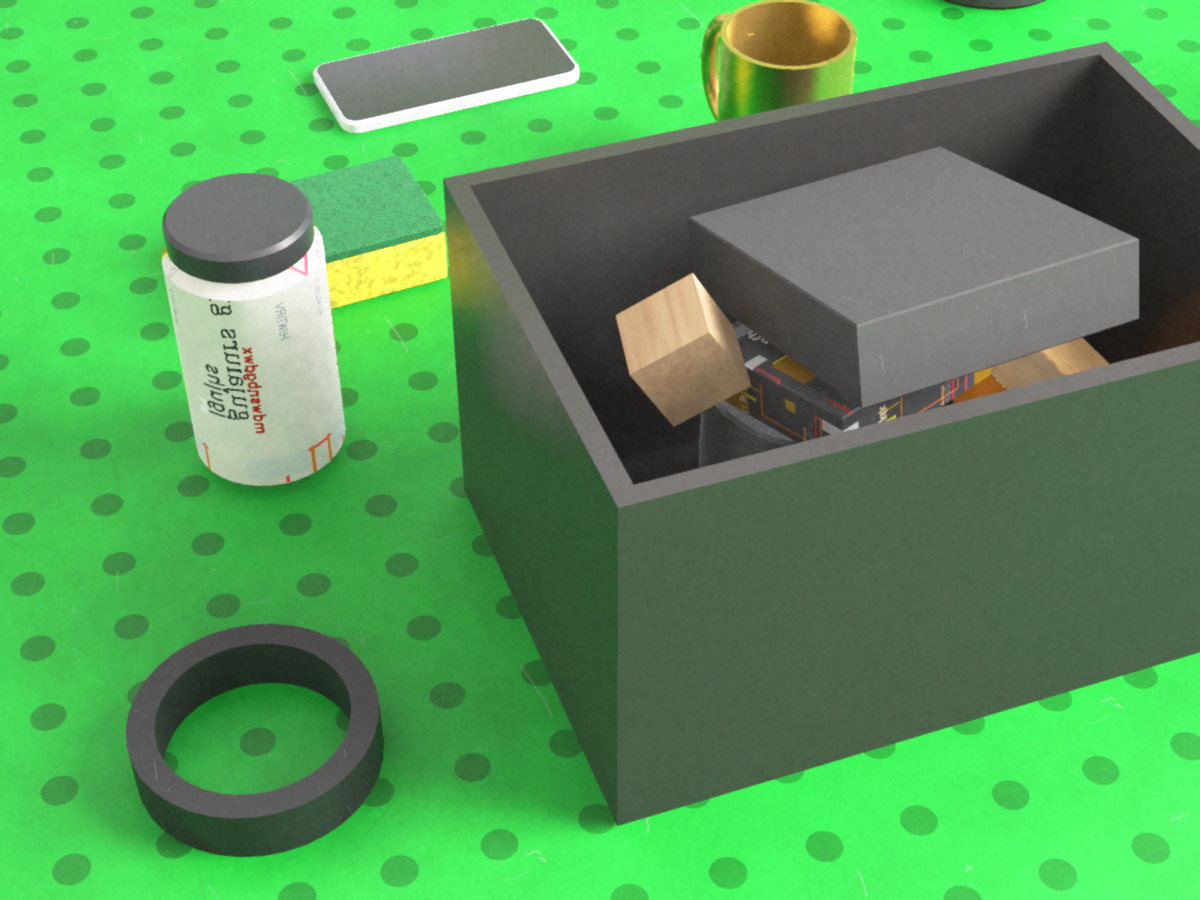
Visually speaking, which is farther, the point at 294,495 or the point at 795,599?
the point at 294,495

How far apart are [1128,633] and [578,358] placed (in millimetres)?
257

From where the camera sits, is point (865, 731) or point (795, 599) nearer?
point (795, 599)

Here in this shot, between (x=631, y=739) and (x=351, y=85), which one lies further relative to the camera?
(x=351, y=85)

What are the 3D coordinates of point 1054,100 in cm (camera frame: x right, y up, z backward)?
(19.7, 15.2, -86.4)

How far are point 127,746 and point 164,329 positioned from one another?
287mm

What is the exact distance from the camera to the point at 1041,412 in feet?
2.27

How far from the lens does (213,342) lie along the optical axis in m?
0.84

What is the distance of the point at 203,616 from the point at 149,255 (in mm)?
264

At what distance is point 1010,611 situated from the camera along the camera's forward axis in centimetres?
76.3

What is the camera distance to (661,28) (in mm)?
1201

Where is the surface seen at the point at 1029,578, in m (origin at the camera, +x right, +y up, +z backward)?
(0.163, -0.049, -0.754)

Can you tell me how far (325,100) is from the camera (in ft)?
3.74

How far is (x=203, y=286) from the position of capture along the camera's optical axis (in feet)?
2.72

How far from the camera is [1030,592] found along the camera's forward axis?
2.492ft

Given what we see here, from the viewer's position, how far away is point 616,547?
0.66 m

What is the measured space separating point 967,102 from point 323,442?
32.0 centimetres
